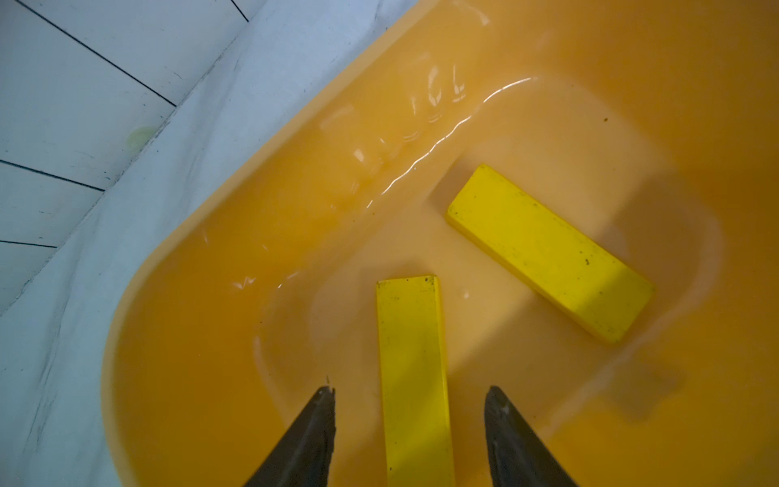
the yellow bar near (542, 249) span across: 0.030 m
